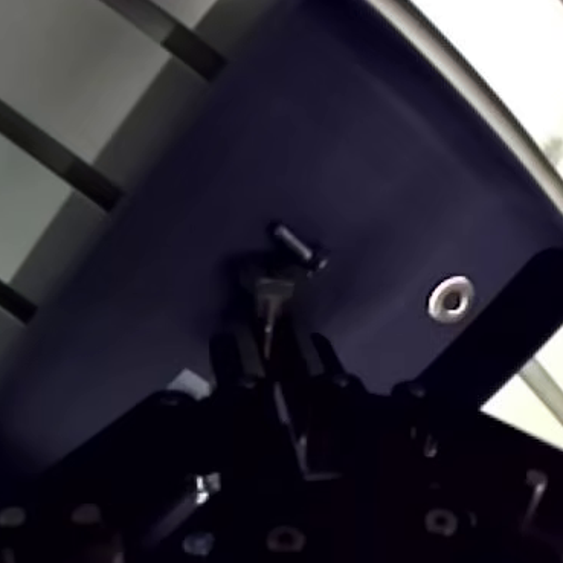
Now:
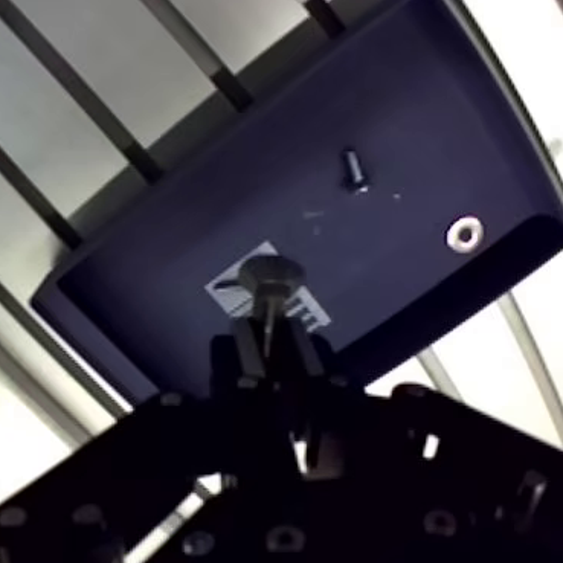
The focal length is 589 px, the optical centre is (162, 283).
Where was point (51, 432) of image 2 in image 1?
out of view
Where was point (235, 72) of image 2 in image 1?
[91, 160]
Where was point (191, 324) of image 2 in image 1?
hidden
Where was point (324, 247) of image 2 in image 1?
hidden
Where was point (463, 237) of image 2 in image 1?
[448, 304]
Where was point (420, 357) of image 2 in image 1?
hidden
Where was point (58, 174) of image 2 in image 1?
out of view
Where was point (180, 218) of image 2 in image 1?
[72, 362]
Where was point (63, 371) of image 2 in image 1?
hidden
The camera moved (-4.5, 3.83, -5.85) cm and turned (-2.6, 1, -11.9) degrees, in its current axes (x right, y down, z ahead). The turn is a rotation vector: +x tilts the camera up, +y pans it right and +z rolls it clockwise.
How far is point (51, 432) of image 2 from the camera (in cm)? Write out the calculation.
Same point in image 1: out of view, so can't triangulate
Depth by eye ~ 31.1 cm
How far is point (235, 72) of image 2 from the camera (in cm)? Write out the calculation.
Same point in image 1: (91, 160)
Lens distortion: too large to triangulate
Depth by eye ~ 22.7 cm
